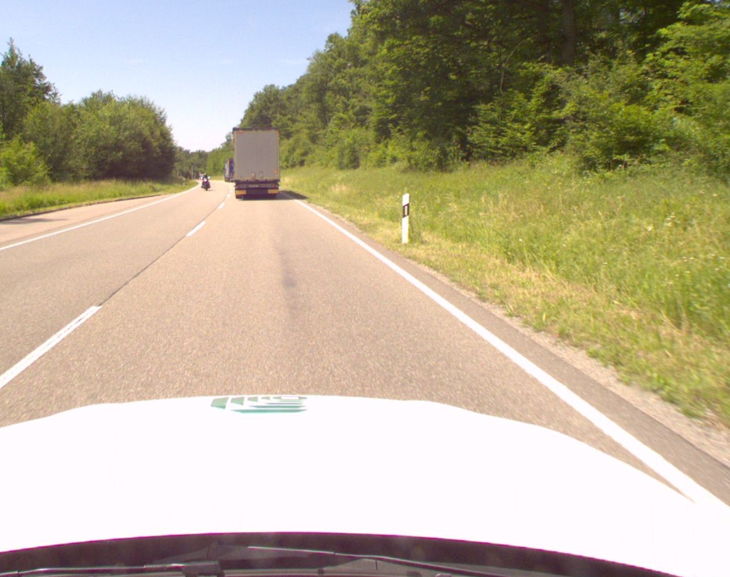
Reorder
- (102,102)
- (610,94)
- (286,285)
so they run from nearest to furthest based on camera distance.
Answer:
(286,285) < (610,94) < (102,102)

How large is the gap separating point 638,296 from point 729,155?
6895 mm

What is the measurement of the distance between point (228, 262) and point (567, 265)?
5.19m

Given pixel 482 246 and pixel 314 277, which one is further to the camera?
pixel 482 246

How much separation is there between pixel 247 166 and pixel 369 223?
15.8 m

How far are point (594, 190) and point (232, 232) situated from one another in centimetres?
888

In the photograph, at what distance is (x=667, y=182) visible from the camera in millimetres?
14688

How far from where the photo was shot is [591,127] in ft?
56.4

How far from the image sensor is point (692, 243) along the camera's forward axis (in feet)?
26.8

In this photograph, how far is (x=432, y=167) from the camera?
32.6 m

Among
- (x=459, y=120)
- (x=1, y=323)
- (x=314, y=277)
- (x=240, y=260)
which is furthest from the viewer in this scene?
(x=459, y=120)

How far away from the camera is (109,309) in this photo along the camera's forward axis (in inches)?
257

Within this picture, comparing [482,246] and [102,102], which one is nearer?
[482,246]

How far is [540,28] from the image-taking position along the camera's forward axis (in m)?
29.9

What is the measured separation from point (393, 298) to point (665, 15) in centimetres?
2583

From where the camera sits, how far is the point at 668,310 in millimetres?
7270

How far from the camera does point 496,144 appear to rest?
29.3 metres

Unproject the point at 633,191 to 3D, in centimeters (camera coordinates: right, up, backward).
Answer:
(549, 212, -1375)

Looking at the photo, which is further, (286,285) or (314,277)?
(314,277)

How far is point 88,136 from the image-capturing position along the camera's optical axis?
4790cm

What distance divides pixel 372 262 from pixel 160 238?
5.96 meters

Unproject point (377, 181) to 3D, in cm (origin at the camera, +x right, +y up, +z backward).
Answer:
(58, 680, -3859)

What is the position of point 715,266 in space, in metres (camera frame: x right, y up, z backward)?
(3.95, 0.35, -7.94)
